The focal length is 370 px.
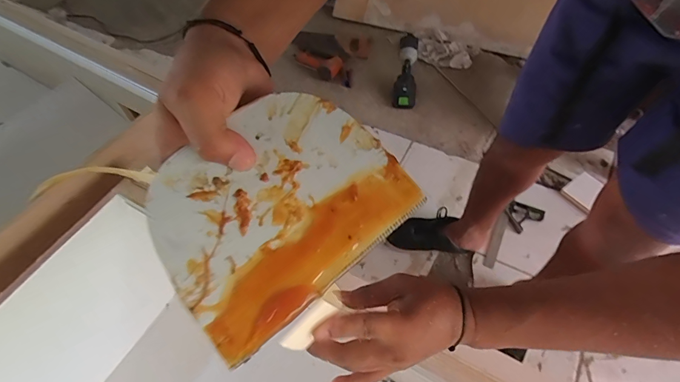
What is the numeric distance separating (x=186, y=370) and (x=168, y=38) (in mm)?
1527

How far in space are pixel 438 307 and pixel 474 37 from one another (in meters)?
1.45

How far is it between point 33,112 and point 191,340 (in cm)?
89.9

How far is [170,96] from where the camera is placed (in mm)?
201

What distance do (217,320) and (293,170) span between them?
95mm

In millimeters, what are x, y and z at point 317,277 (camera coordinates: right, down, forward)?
(-13, 49, 211)

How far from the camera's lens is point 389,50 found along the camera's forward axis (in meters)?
1.56

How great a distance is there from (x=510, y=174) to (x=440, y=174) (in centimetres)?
42.7

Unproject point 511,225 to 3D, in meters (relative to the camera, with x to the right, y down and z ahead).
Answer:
(0.494, 0.100, 1.073)

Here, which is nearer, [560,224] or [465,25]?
[560,224]

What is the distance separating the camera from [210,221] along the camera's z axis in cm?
21.4

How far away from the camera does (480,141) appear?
1269 mm

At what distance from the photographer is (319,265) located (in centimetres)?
21.3

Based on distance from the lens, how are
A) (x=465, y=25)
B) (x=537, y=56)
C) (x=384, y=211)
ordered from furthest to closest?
(x=465, y=25) > (x=537, y=56) > (x=384, y=211)

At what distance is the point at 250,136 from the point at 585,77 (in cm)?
48.5

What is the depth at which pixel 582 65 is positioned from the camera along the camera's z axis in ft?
1.60

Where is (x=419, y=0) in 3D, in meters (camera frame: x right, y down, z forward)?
(0.324, -0.776, 1.501)

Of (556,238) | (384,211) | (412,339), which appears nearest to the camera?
(384,211)

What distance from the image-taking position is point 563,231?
1.04 metres

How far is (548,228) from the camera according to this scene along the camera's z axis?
105.4 centimetres

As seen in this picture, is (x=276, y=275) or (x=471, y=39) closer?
(x=276, y=275)

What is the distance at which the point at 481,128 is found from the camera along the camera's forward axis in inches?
51.14
